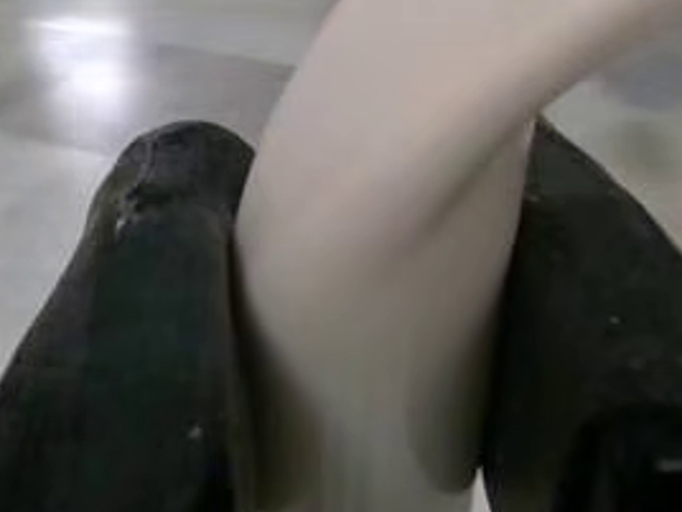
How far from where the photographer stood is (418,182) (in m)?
0.061

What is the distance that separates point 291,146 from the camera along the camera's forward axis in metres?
0.065

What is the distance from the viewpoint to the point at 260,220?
0.221 feet

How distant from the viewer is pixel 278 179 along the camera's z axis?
66 mm

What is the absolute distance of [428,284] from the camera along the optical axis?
0.067 meters

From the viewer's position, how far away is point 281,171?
66mm
